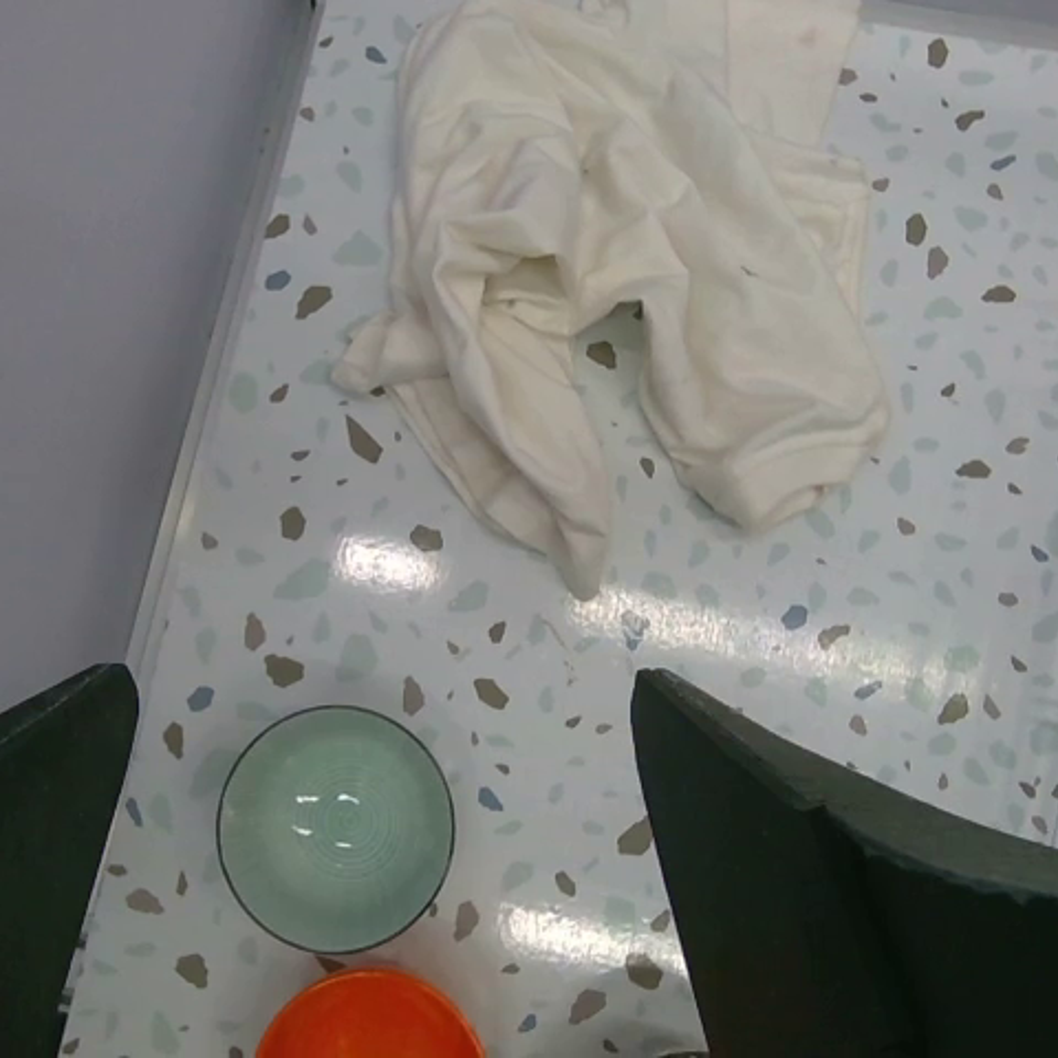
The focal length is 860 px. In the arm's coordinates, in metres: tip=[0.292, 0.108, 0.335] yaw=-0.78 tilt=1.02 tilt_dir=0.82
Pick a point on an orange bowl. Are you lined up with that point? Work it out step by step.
Orange bowl: pixel (382, 1012)
Spot straight below the gripper: (436, 687)
Error right in the picture ≈ -0.026 m
Error up in the picture ≈ -0.158 m
Picture right, in the arm's axes = (cos(yaw), sin(yaw)) = (cos(-0.78), sin(-0.78)) = (0.711, -0.703)
Picture up, in the arm's axes = (-sin(yaw), cos(yaw)) = (0.703, 0.711)
Move = error right * picture right + error up * picture up = -0.026 * (0.711, -0.703) + (-0.158) * (0.703, 0.711) = (-0.130, -0.094) m
Goal = tip + move = (0.292, 0.108) + (-0.130, -0.094) = (0.162, 0.014) m
Distance to move = sqrt((-0.130)^2 + (-0.094)^2) = 0.160 m
Lined up (within 0.02 m)? 0.160 >= 0.02, so no
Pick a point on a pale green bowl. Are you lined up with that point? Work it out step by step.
Pale green bowl: pixel (338, 805)
Spot straight below the gripper: (436, 687)
Error right in the picture ≈ -0.051 m
Error up in the picture ≈ -0.061 m
Picture right, in the arm's axes = (cos(yaw), sin(yaw)) = (cos(-0.78), sin(-0.78)) = (0.711, -0.703)
Picture up, in the arm's axes = (-sin(yaw), cos(yaw)) = (0.703, 0.711)
Move = error right * picture right + error up * picture up = -0.051 * (0.711, -0.703) + (-0.061) * (0.703, 0.711) = (-0.079, -0.008) m
Goal = tip + move = (0.292, 0.108) + (-0.079, -0.008) = (0.213, 0.100) m
Distance to move = sqrt((-0.079)^2 + (-0.008)^2) = 0.079 m
Lined up (within 0.02 m)? 0.079 >= 0.02, so no
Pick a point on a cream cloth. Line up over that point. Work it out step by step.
Cream cloth: pixel (583, 170)
Spot straight below the gripper: (436, 687)
Error right in the picture ≈ 0.085 m
Error up in the picture ≈ 0.291 m
Picture right, in the arm's axes = (cos(yaw), sin(yaw)) = (cos(-0.78), sin(-0.78)) = (0.711, -0.703)
Picture up, in the arm's axes = (-sin(yaw), cos(yaw)) = (0.703, 0.711)
Move = error right * picture right + error up * picture up = 0.085 * (0.711, -0.703) + 0.291 * (0.703, 0.711) = (0.265, 0.147) m
Goal = tip + move = (0.292, 0.108) + (0.265, 0.147) = (0.557, 0.255) m
Distance to move = sqrt(0.265^2 + 0.147^2) = 0.303 m
Already lined up (within 0.02 m)? 0.303 >= 0.02, so no
